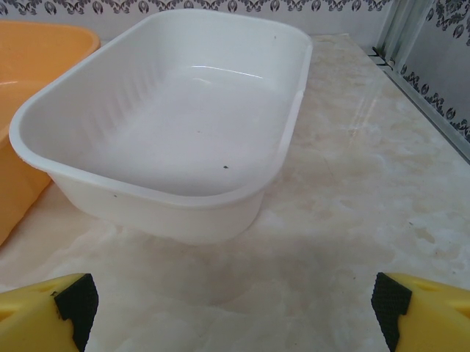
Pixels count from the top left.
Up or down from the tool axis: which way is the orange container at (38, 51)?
Up.
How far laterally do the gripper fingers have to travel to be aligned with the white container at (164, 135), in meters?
0.064 meters left.
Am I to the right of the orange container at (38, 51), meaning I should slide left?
Yes.
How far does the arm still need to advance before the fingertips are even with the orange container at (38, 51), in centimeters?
24.4 centimeters.
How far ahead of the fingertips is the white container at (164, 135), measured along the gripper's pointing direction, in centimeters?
18.5 centimeters.
